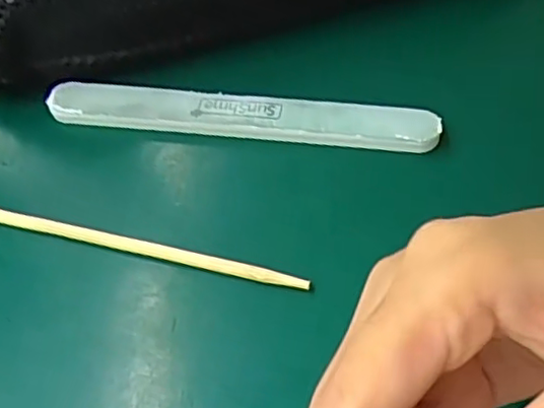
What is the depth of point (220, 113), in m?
0.29
